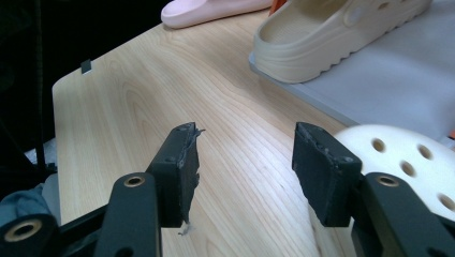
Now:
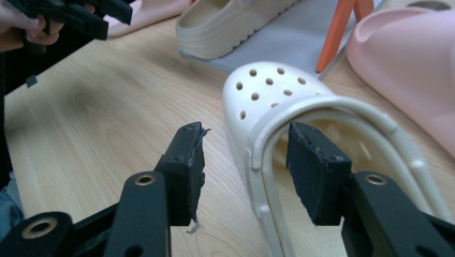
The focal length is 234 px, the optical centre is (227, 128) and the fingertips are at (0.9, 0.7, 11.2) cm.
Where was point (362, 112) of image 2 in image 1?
out of view
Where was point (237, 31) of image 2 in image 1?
[331, 54]
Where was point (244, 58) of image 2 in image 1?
[332, 89]
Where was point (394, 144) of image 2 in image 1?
out of view
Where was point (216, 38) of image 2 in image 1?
[304, 60]
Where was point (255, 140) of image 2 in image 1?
out of view
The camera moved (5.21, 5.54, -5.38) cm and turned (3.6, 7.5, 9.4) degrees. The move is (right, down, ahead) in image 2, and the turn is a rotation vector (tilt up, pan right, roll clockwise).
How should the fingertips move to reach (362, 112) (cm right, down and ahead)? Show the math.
Same point in image 1: out of view, so can't triangulate
Depth by eye ≈ 12.4 cm
Right of the camera = (x − centre x) × depth / focal length = (362 − 227) × 12.4 / 234 = 7.2 cm
Down from the camera = (y − centre y) × depth / focal length = (112 − 128) × 12.4 / 234 = -0.8 cm
From the fingertips = (right, down, depth) − fingertips = (7.2, -0.8, 12.4) − (0.9, 0.7, 11.2) = (6.3, -1.5, 1.2) cm
Between the fingers? no
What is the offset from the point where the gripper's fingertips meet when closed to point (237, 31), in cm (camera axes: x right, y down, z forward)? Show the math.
Same point in image 1: (331, 54)
Lens distortion: small
Without the rotation = (331, 54) rotated by (-3.6, -7.5, -9.4) degrees = (283, 60)
Disparity in x = 283 − 237 = 46 px
Pixels from centre = 283 − 227 = 56 px
Depth = (focal length × move right − pixels from centre × move ahead) / disparity = (234 × 5.21 − 56 × (-5.38)) / 46 = (1219.14 − (-301.28)) / 46 = 1520.42 / 46 = 33.1 cm
Right of the camera = (x − centre x) × depth / focal length = (237 − 227) × 33.1 / 234 = 1.4 cm
Down from the camera = (y − centre y) × depth / focal length = (31 − 128) × 33.1 / 234 = -13.7 cm
From the fingertips = (right, down, depth) − fingertips = (1.4, -13.7, 33.1) − (0.9, 0.7, 11.2) = (0.5, -14.4, 21.9) cm
Between the fingers? no
